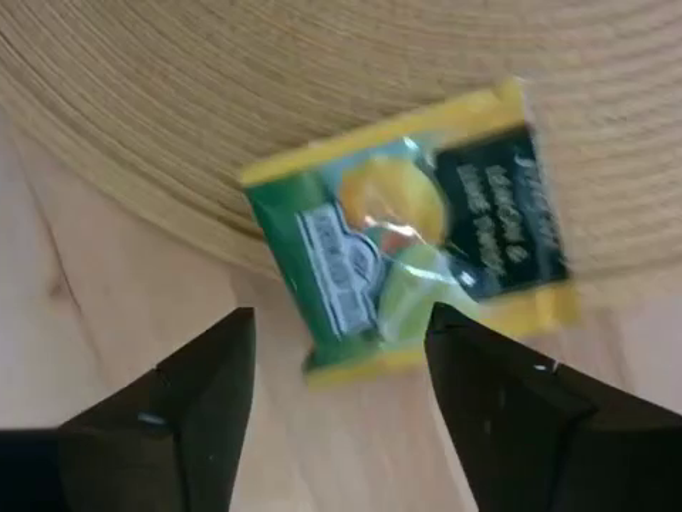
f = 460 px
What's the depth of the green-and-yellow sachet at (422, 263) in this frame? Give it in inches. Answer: ~5.1 in
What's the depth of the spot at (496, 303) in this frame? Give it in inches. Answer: ~5.2 in
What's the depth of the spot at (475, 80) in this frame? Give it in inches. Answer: ~5.1 in
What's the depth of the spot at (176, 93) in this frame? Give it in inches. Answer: ~4.9 in
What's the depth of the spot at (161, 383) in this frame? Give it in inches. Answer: ~2.7 in
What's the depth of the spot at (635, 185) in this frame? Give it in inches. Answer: ~5.5 in
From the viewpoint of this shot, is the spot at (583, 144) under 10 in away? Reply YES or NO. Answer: YES
